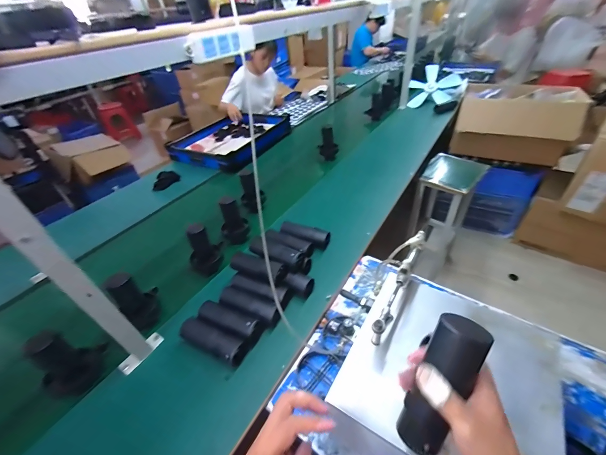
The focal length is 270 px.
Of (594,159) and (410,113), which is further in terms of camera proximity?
(410,113)

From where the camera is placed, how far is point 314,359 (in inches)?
25.03

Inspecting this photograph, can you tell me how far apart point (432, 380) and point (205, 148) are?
1.63m

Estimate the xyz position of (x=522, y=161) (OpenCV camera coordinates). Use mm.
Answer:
(1298, -388, 1616)

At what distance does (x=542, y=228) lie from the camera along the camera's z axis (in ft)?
5.16

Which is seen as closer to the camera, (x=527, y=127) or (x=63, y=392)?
(x=63, y=392)

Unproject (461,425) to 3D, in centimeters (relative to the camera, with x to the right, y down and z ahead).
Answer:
(15.7, 19.6, 27.1)

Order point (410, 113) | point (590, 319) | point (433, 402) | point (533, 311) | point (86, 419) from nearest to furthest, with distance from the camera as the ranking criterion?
1. point (433, 402)
2. point (86, 419)
3. point (590, 319)
4. point (533, 311)
5. point (410, 113)

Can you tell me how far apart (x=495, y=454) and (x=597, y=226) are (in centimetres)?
174.1

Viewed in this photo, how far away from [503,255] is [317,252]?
1.48 m

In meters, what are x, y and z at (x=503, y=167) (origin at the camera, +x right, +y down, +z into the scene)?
(1.245, -0.373, 1.695)

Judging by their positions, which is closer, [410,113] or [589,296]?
[589,296]

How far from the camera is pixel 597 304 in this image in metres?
1.35

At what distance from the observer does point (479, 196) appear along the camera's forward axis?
6.025 feet

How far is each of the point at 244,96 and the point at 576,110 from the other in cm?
195.0

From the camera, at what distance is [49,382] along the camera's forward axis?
599mm

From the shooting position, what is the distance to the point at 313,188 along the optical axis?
1.20 metres

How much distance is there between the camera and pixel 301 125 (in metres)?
1.90

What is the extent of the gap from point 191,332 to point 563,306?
71.21 inches

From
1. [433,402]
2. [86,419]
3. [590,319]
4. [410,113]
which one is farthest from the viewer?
[410,113]

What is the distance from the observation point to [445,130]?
1713mm

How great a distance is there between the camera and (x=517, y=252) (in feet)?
5.69

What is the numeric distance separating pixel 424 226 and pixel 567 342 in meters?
1.19
